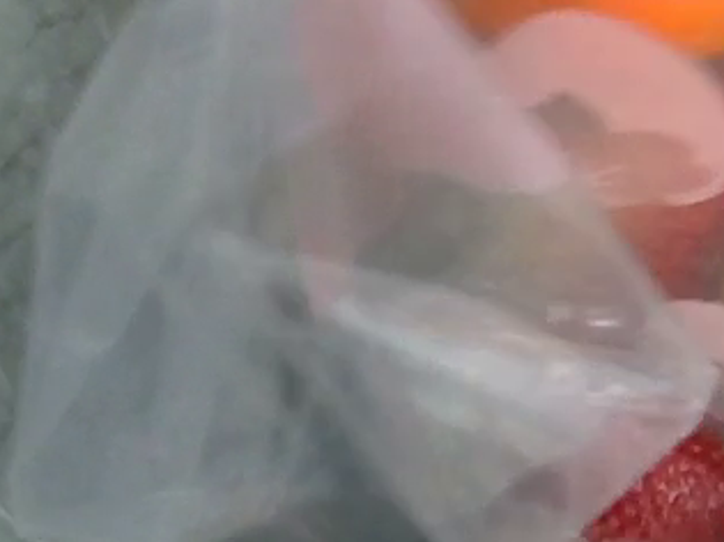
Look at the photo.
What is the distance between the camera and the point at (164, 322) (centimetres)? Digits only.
13.5
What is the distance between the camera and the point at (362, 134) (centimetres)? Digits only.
12.6
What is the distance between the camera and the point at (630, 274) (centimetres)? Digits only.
12.5
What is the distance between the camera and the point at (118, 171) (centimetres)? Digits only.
12.5
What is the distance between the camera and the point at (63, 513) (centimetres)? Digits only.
14.3
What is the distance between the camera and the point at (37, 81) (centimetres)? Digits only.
11.8
